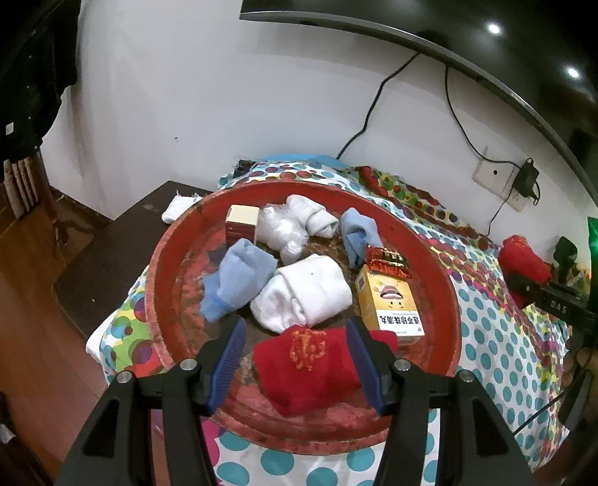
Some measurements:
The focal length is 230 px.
**Question:** how far is it the surface at (283, 190) to the surface at (239, 261)
Answer in centimeters.
**Answer:** Approx. 18 cm

**Question:** Please estimate how far the surface at (230, 430) lies from the surface at (332, 434). Answer in centimeters.
**Answer:** Approx. 8 cm

**Question:** depth check: the surface at (261, 345) beyond the surface at (283, 190)?
**Answer:** No

**Question:** Is the camera more than 10 cm away from the surface at (332, 434)?
**Answer:** Yes

**Question:** what is distance of the surface at (230, 430) to the camera
Answer in centimeters.
**Answer:** Approx. 10 cm

